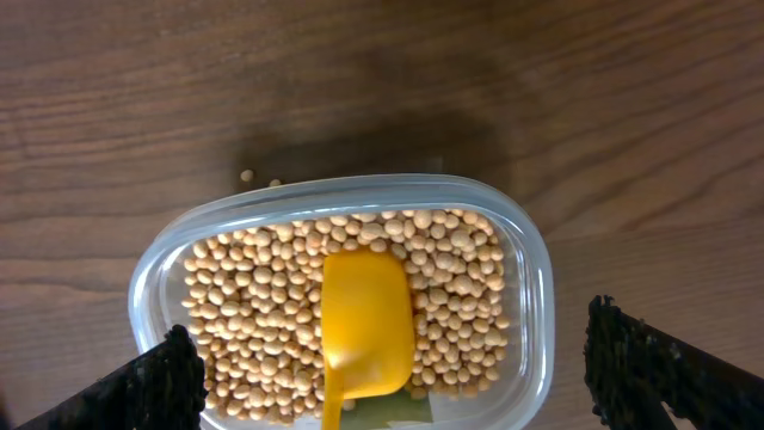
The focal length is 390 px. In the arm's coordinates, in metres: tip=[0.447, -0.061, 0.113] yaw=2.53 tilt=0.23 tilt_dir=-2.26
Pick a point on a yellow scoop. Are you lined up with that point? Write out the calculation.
Yellow scoop: pixel (367, 324)
Going straight down, the gripper lands at: (376, 266)
Gap right in the image ≈ -0.004 m
Gap up in the image ≈ -0.021 m
Image right, in the arm's axes = (cos(yaw), sin(yaw)) = (cos(2.53), sin(2.53)) = (-0.819, 0.574)
Image up, in the arm's axes = (-sin(yaw), cos(yaw)) = (-0.574, -0.819)
Move = gap right × image right + gap up × image up = -0.004 × (-0.819, 0.574) + (-0.021) × (-0.574, -0.819) = (0.015, 0.015) m
Target = tip + move = (0.447, -0.061) + (0.015, 0.015) = (0.462, -0.046) m
Distance to move = √(0.015² + 0.015²) = 0.021 m
Lined up (within 0.02 m)? 0.021 ≥ 0.02, so no
